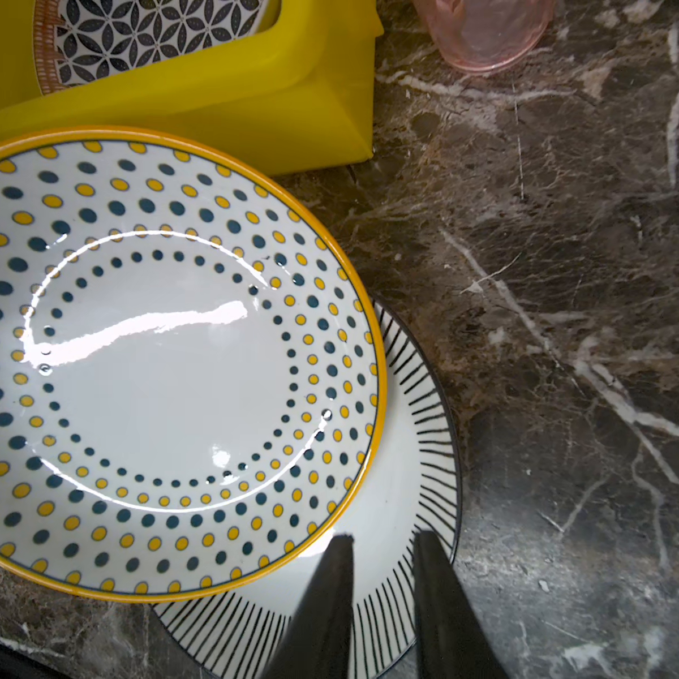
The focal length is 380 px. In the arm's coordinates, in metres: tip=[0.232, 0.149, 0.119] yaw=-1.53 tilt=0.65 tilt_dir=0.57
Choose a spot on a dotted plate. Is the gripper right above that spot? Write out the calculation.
Dotted plate: at (117, 422)
Spot straight below the gripper: (442, 475)
Error right in the image ≈ -0.154 m
Error up in the image ≈ 0.018 m
Image right, in the arm's axes = (cos(yaw), sin(yaw)) = (cos(-1.53), sin(-1.53)) = (0.041, -0.999)
Image up, in the arm's axes = (-sin(yaw), cos(yaw)) = (0.999, 0.041)
Move = error right × image right + error up × image up = -0.154 × (0.041, -0.999) + 0.018 × (0.999, 0.041) = (0.012, 0.155) m
Goal = tip + move = (0.232, 0.149) + (0.012, 0.155) = (0.244, 0.304) m
Length of the move = √(0.012² + 0.155²) = 0.155 m
Lined up (within 0.02 m)? 0.155 ≥ 0.02, so no
